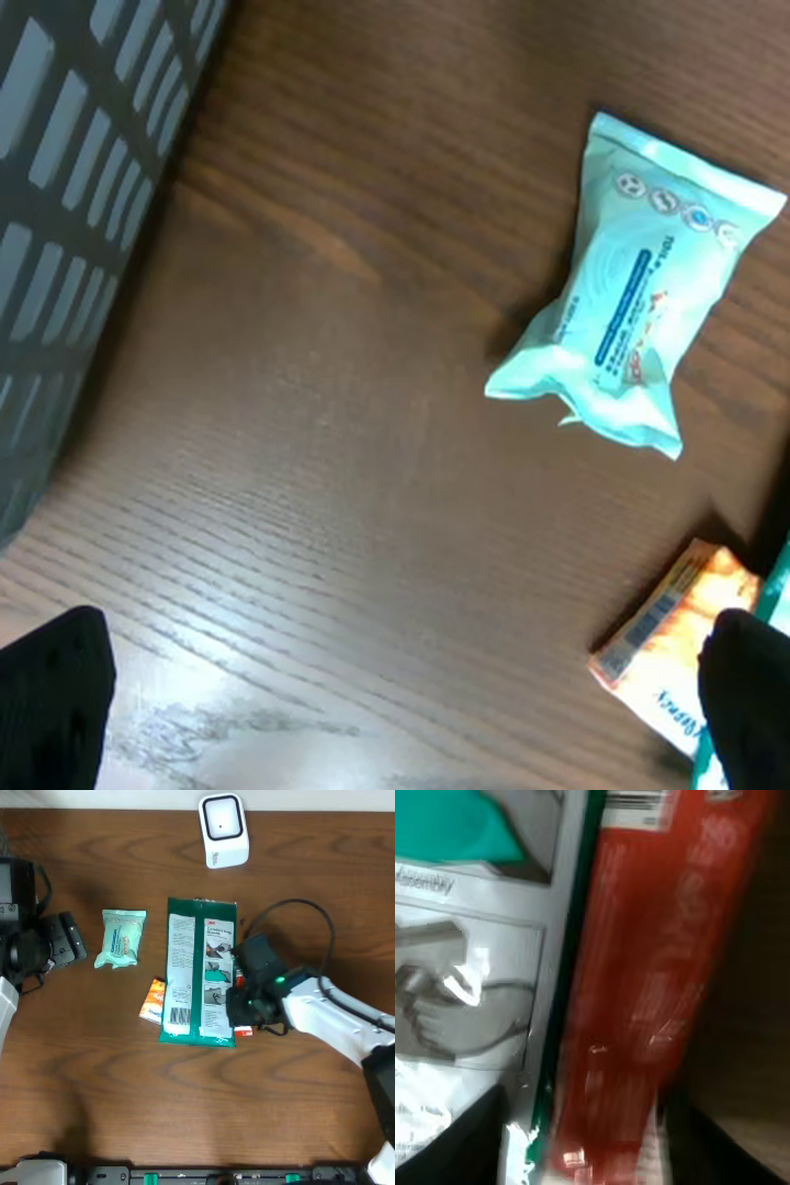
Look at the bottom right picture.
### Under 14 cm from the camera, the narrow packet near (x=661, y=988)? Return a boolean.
True

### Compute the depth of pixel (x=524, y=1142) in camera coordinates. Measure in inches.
Roughly 3.8 in.

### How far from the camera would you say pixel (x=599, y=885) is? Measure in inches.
Roughly 3.0 in.

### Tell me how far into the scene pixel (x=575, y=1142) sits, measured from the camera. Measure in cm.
Roughly 9.0 cm.

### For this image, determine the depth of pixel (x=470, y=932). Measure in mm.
Roughly 81 mm.

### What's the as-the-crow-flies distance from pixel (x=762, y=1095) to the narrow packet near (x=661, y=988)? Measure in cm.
Roughly 4.1 cm.

